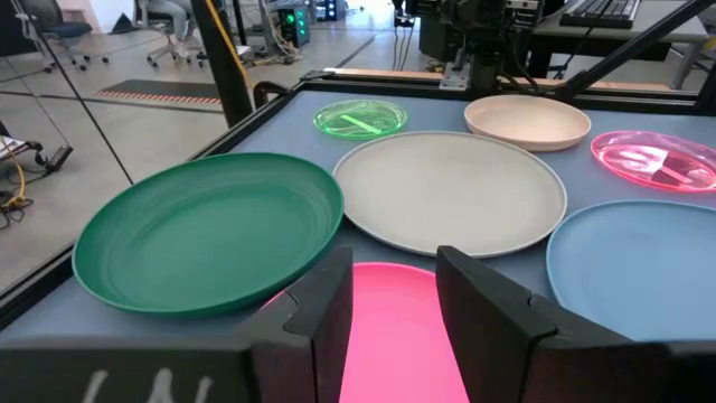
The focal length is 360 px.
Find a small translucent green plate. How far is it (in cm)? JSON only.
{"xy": [359, 119], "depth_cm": 61.5}
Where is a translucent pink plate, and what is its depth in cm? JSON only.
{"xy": [657, 160], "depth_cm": 46.8}
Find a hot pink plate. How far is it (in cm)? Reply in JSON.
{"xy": [401, 365], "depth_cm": 24.7}
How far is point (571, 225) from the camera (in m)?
0.365
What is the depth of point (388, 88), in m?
0.731
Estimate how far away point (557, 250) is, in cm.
33.8
